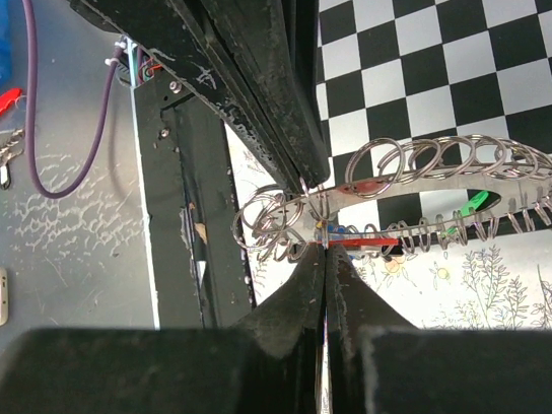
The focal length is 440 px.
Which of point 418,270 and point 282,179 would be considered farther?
point 418,270

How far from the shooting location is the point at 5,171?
696 millimetres

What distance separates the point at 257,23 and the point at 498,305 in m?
0.29

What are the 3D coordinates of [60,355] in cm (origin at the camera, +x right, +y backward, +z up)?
(-1.6, -3.5, -1.1)

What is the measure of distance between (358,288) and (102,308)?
19.67 inches

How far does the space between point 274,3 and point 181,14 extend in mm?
20

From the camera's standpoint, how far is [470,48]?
1.061ft

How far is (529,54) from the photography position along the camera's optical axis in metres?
0.30

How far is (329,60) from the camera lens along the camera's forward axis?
393mm

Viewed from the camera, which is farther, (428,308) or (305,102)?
(428,308)

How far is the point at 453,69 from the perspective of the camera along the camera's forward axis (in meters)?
0.33

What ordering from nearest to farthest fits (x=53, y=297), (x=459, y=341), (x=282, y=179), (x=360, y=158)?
(x=459, y=341) → (x=282, y=179) → (x=360, y=158) → (x=53, y=297)

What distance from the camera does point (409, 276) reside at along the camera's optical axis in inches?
13.62

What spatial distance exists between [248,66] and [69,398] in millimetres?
88

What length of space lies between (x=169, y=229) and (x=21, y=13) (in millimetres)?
506

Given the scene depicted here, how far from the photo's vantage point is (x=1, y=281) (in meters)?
0.65

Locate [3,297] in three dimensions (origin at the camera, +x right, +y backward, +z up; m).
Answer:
(-0.365, -0.641, -0.123)

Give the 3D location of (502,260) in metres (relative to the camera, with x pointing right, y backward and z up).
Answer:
(0.169, -0.309, -0.040)

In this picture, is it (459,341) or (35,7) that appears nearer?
(459,341)

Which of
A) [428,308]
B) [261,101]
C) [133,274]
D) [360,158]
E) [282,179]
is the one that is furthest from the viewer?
[133,274]

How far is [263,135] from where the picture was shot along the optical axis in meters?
0.12

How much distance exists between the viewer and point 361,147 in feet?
1.15

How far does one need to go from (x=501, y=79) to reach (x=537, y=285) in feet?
0.50
